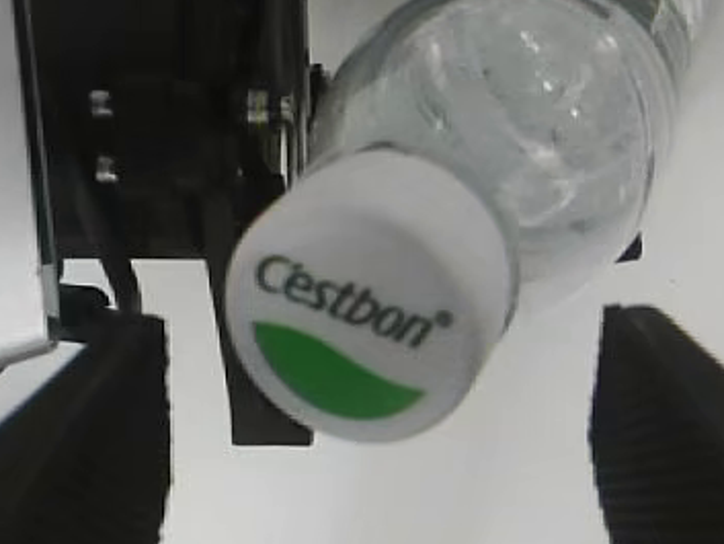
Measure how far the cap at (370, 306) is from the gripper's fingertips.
0.4in.
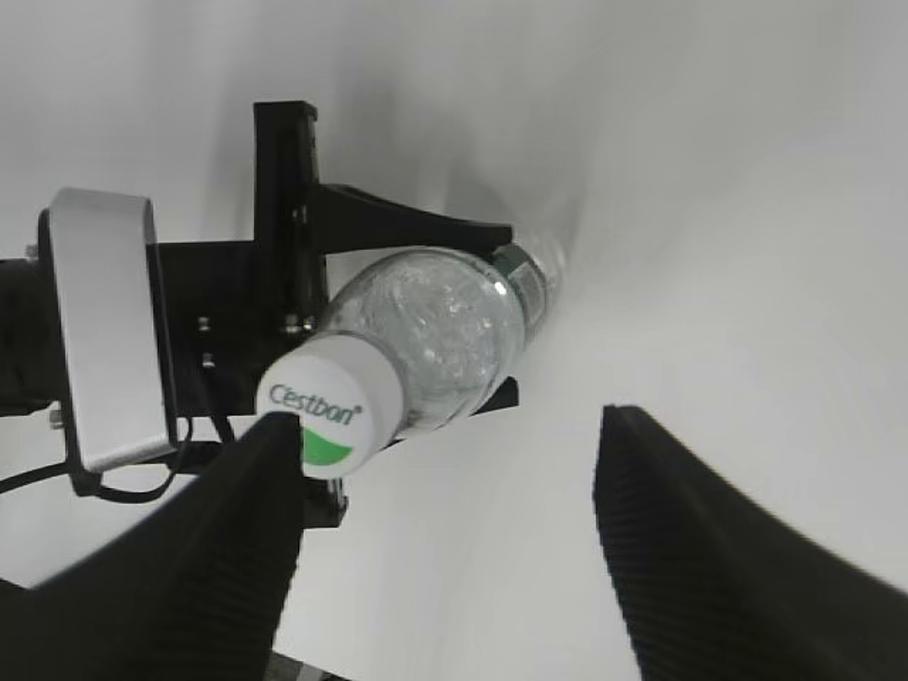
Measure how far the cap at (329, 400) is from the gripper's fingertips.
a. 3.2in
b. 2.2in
b
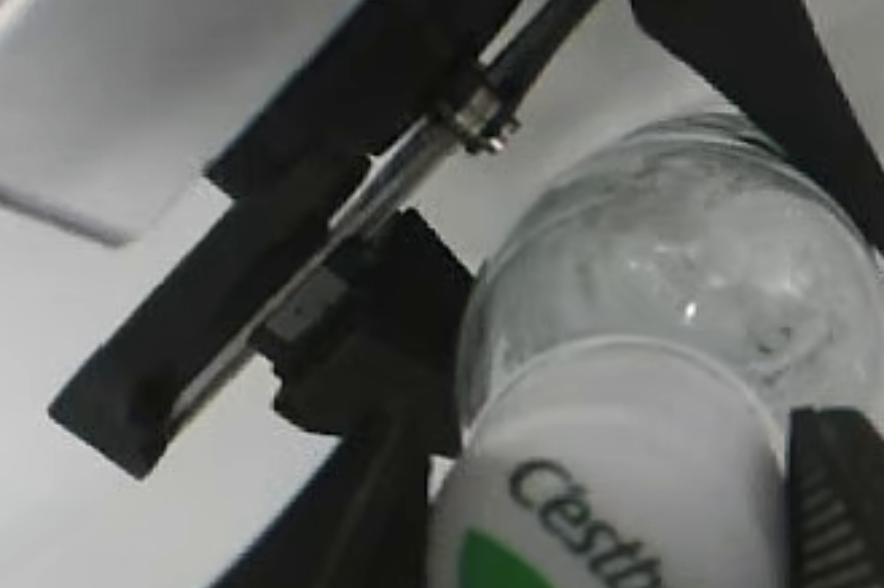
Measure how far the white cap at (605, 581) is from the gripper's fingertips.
0.3in.
